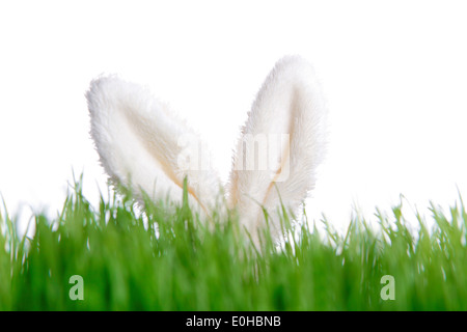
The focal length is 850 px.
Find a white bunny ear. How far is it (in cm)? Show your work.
Position in the image: (279, 145)
Edges: (254, 239), (304, 60)
Size in the image = √((304 − 254)² + (239 − 60)²) = 186 px
True size ≈ 20.0 cm
Depth = focal length × true size / size in the image = 850 × 20.0 / 186 = 91.4 cm
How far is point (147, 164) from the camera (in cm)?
89.3
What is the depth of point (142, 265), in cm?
73.6
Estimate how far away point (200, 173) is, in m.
0.903
